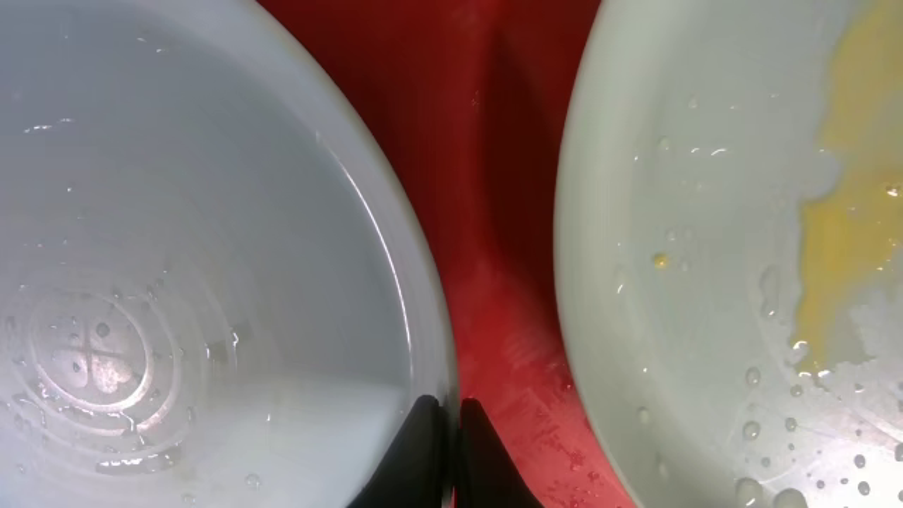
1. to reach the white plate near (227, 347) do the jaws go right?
no
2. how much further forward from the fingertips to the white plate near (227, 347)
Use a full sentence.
The axial distance from the jaws to the white plate near (227, 347) is 0.017 m.
